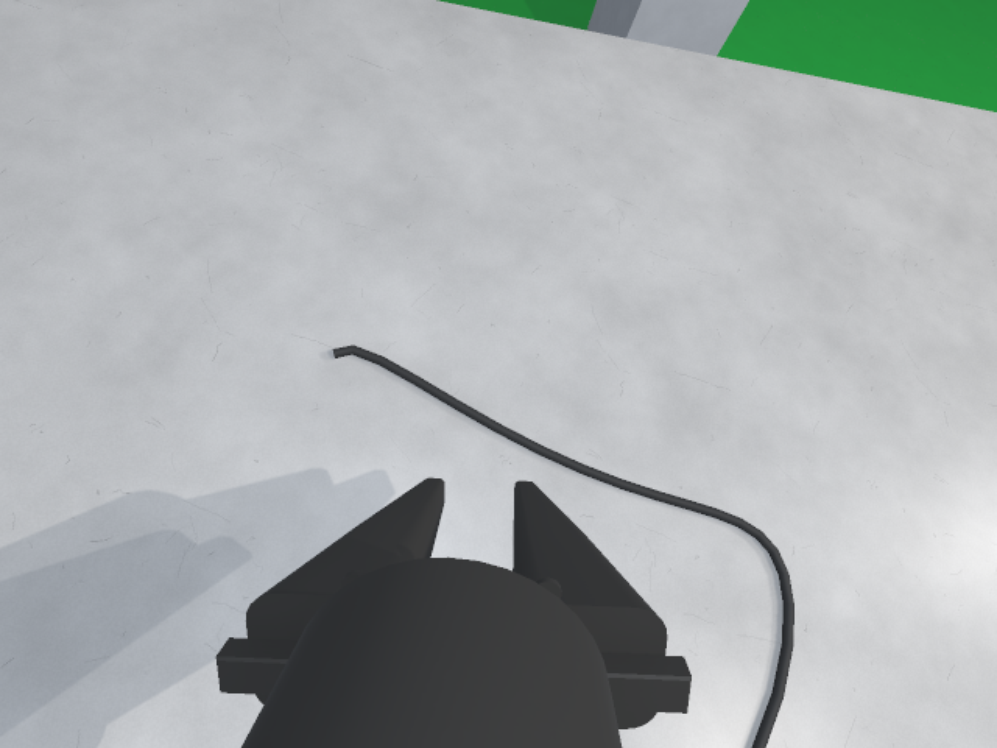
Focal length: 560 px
The axial distance from the jaws to the surface at 943,594 is 3.0 inches.
The left/right displacement of the surface at 24,276 relative to the tool tip is 8.1 inches to the left.
For the jaws to point directly at the surface at 943,594, the camera frame direction is down.
Seen from the wrist camera, the surface at 943,594 is offset from the fingertips by 8.5 inches to the right.
Depth-wise, along the approach, the surface at 24,276 lies in front of the fingers by 3.0 inches.
According to the wrist camera, the surface at 237,204 sits relative to the claw's center line at 3.7 inches up.
Measured sideways from the fingers, the position of the surface at 237,204 is 5.1 inches to the left.
